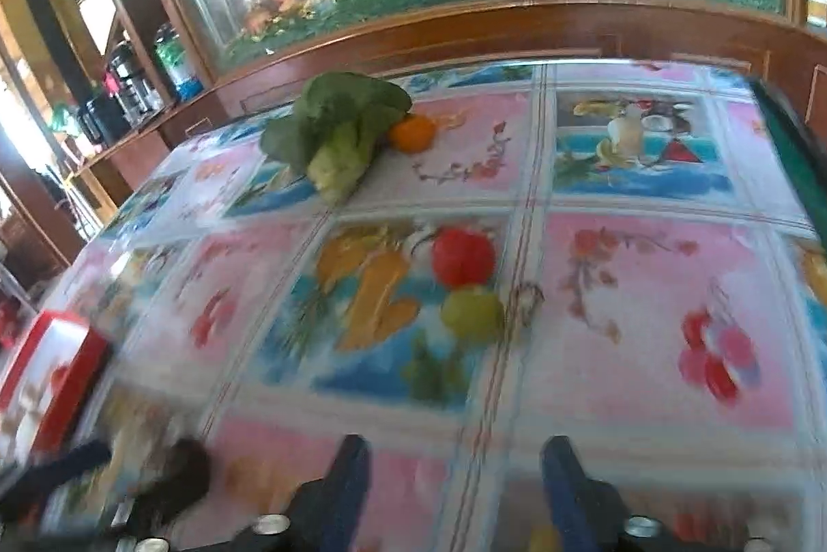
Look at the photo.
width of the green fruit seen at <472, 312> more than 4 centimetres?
No
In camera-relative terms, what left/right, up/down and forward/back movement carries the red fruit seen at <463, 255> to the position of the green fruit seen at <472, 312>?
Right: 0 centimetres, down: 3 centimetres, back: 2 centimetres
